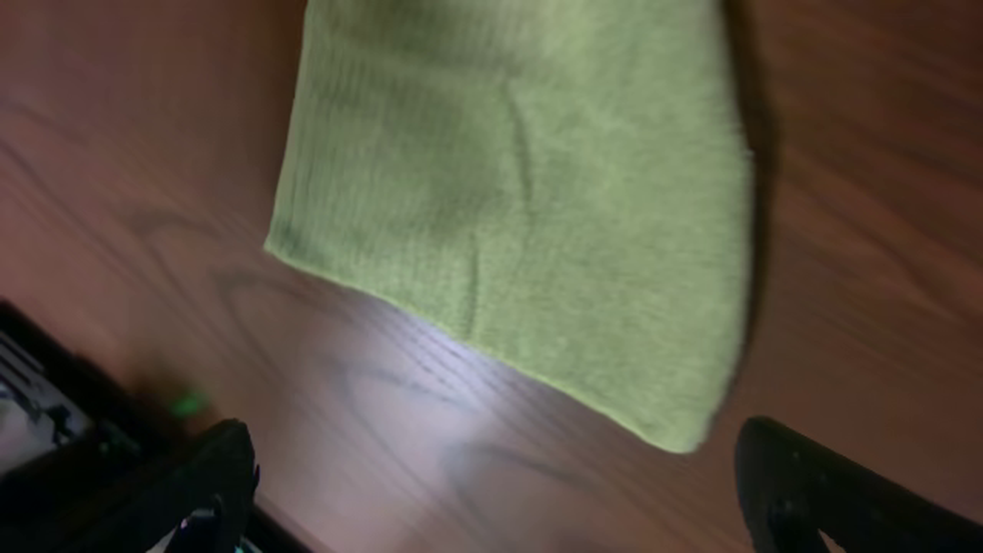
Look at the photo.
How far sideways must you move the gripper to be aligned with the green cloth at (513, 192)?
Right by 1.3 cm
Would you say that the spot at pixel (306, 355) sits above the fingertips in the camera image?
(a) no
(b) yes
b
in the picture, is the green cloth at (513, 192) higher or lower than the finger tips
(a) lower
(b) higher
b
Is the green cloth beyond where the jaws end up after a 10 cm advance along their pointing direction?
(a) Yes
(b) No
a
